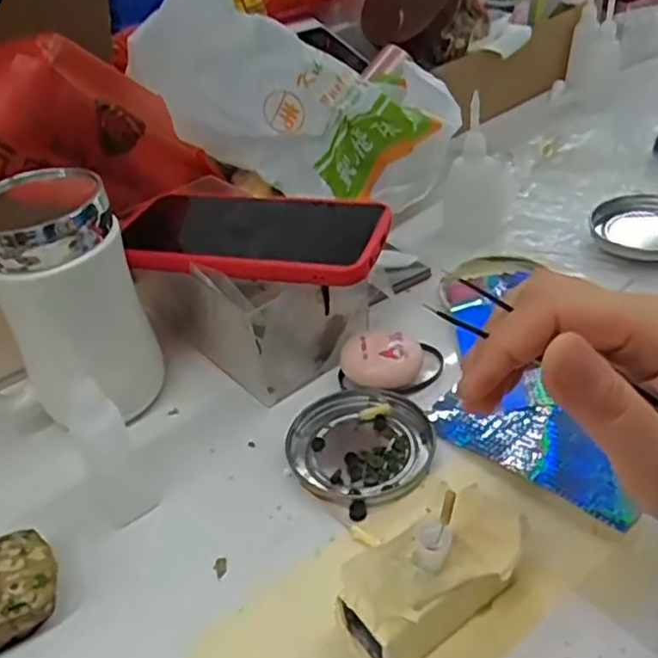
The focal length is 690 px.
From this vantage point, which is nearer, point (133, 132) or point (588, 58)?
point (133, 132)

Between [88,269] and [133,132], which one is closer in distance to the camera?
[88,269]

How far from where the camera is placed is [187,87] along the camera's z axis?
0.493m

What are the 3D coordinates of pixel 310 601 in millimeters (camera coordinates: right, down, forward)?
(-9, 122, 309)

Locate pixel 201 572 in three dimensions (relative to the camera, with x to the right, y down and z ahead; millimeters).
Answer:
(-61, 117, 329)

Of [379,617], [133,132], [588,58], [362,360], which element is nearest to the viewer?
[379,617]

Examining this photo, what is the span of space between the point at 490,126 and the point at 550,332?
1.849 feet

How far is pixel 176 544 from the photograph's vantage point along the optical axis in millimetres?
342

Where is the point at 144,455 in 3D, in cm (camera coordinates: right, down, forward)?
(-10.6, 7.3, 39.6)

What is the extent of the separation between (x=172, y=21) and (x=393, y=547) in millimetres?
370

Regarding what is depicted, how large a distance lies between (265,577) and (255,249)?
32.7 centimetres

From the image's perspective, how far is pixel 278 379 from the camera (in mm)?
429

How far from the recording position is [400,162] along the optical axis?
0.545 meters

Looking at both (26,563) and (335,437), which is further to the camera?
(335,437)

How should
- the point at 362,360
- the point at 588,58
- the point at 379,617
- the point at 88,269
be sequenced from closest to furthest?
the point at 379,617 → the point at 88,269 → the point at 362,360 → the point at 588,58

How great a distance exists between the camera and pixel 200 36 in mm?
474

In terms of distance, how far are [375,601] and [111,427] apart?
0.525 feet

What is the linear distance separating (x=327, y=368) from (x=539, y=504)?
0.159 metres

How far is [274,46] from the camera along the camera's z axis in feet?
1.574

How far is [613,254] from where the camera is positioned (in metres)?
0.498

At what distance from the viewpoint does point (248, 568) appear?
329 mm

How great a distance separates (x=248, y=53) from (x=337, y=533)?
13.05 inches

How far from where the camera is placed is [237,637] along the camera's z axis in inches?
11.76
